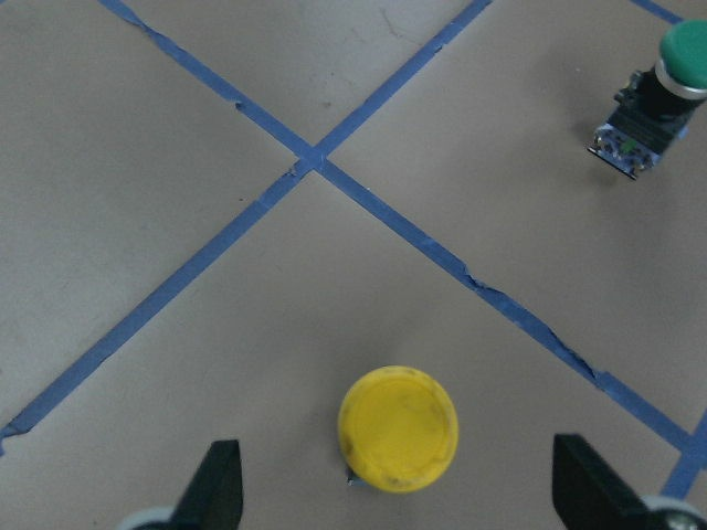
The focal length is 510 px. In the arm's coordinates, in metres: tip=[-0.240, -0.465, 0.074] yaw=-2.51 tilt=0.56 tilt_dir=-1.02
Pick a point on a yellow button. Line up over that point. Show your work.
Yellow button: pixel (399, 427)
Spot straight below the gripper: (386, 460)
Gap right in the image ≈ 0.005 m
Gap up in the image ≈ 0.011 m
Image right, in the arm's axes = (cos(yaw), sin(yaw)) = (cos(-2.51), sin(-2.51)) = (-0.807, -0.590)
Image up, in the arm's axes = (-sin(yaw), cos(yaw)) = (0.590, -0.807)
Move = gap right * image right + gap up * image up = 0.005 * (-0.807, -0.590) + 0.011 * (0.590, -0.807) = (0.002, -0.012) m
Goal = tip + move = (-0.240, -0.465) + (0.002, -0.012) = (-0.238, -0.477) m
Distance to move = sqrt(0.002^2 + (-0.012)^2) = 0.012 m
Lined up before moving (within 0.02 m)? 0.012 < 0.02, so yes
